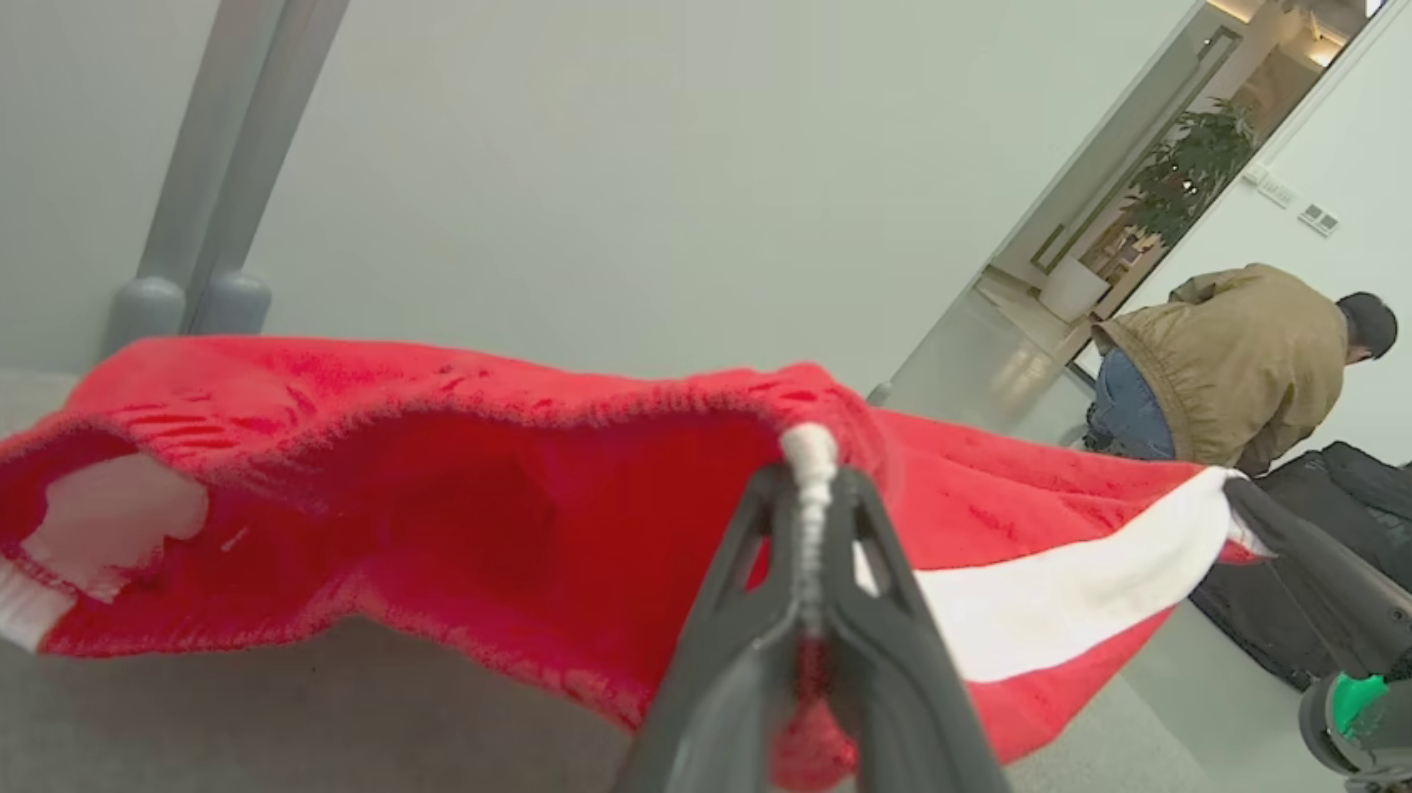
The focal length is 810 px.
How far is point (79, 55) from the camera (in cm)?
40.1
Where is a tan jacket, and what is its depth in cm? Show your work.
Pixel: (1239, 345)
Opposite edges: (1188, 280), (1297, 442)
Size in the image = √((1297 - 1188)² + (442 - 280)²) = 195 px
Actual size ≈ 46.1 cm
Distance = focal length · actual size / size in the image = 810 · 46.1 / 195 = 191.5 cm
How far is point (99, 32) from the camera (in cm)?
40.0
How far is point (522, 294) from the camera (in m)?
0.706
